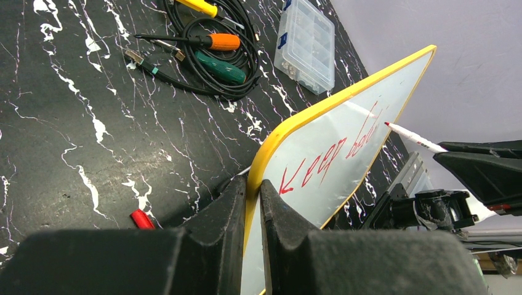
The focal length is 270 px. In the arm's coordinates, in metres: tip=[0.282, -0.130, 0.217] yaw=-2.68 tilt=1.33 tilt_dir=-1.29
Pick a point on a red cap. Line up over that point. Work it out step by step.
Red cap: at (138, 215)
Spot straight below the gripper: (251, 181)
Gap right in the image ≈ -0.009 m
Gap up in the image ≈ 0.004 m
Image right, in the arm's axes = (cos(yaw), sin(yaw)) = (cos(-2.68), sin(-2.68)) = (-0.895, -0.445)
Image up, in the arm's axes = (-sin(yaw), cos(yaw)) = (0.445, -0.895)
Move = gap right × image right + gap up × image up = -0.009 × (-0.895, -0.445) + 0.004 × (0.445, -0.895) = (0.010, 0.000) m
Target = tip + move = (0.282, -0.130) + (0.010, 0.000) = (0.292, -0.130) m
Length of the move = √(0.010² + 0.000²) = 0.010 m
Lined up before moving (within 0.02 m)? 0.010 < 0.02, so yes
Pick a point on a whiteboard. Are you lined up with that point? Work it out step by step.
Whiteboard: at (319, 150)
Spot straight below the gripper: (251, 181)
Gap right in the image ≈ 0.058 m
Gap up in the image ≈ 0.033 m
Image right, in the arm's axes = (cos(yaw), sin(yaw)) = (cos(-2.68), sin(-2.68)) = (-0.895, -0.445)
Image up, in the arm's axes = (-sin(yaw), cos(yaw)) = (0.445, -0.895)
Move = gap right × image right + gap up × image up = 0.058 × (-0.895, -0.445) + 0.033 × (0.445, -0.895) = (-0.037, -0.055) m
Target = tip + move = (0.282, -0.130) + (-0.037, -0.055) = (0.245, -0.185) m
Length of the move = √((-0.037)² + (-0.055)²) = 0.066 m
Lined up (within 0.02 m)? 0.066 ≥ 0.02, so no
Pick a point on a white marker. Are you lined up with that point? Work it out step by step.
White marker: at (434, 147)
Spot straight below the gripper: (251, 181)
Gap right in the image ≈ 0.250 m
Gap up in the image ≈ 0.081 m
Image right, in the arm's axes = (cos(yaw), sin(yaw)) = (cos(-2.68), sin(-2.68)) = (-0.895, -0.445)
Image up, in the arm's axes = (-sin(yaw), cos(yaw)) = (0.445, -0.895)
Move = gap right × image right + gap up × image up = 0.250 × (-0.895, -0.445) + 0.081 × (0.445, -0.895) = (-0.188, -0.184) m
Target = tip + move = (0.282, -0.130) + (-0.188, -0.184) = (0.094, -0.314) m
Length of the move = √((-0.188)² + (-0.184)²) = 0.263 m
Lined up (within 0.02 m)? 0.263 ≥ 0.02, so no
